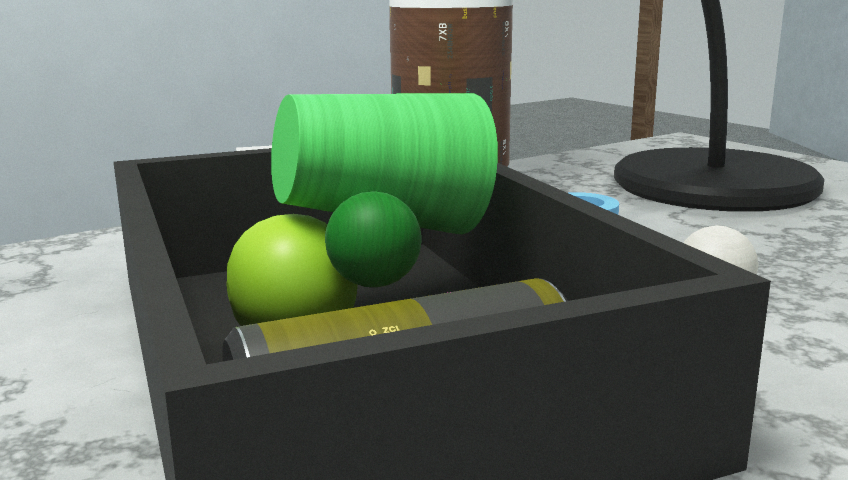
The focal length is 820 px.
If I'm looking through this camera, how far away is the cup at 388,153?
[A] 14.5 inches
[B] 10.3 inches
A
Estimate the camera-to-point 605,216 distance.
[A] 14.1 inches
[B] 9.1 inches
A
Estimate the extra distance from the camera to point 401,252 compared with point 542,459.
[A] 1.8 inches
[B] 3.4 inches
B
